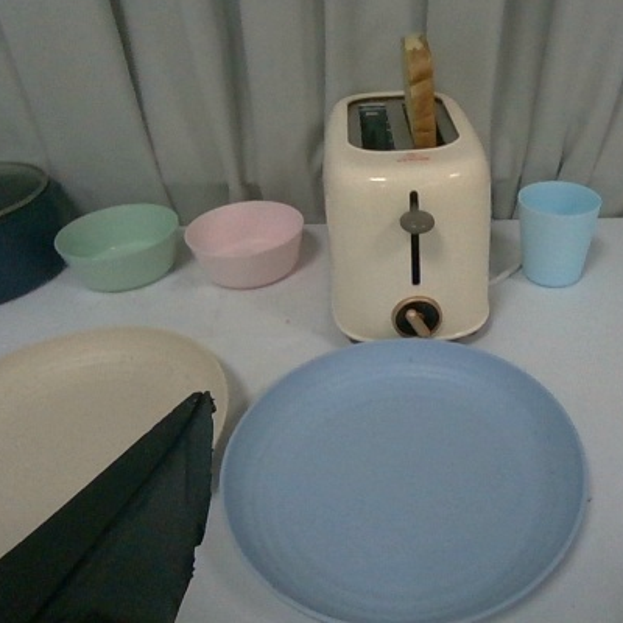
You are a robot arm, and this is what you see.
Query: Give me the range from the camera to the beige plate @ (8, 443). In meters, please. No need to be exact. Format: JSON
Result: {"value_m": 0.43}
Query: Along the tool's pointing axis, how far past the tip is the blue plate @ (407, 483)? In meters, please. No need to be exact. Format: JSON
Result: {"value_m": 0.19}
Query: is the beige plate @ (8, 443) on the gripper's right side
Format: JSON
Result: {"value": false}
Query: In the tool frame, what's the up-or-down component of the offset to the blue plate @ (407, 483) from the tool axis? In meters, please. No need to be exact. Format: JSON Positive means down.
Result: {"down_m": 0.25}
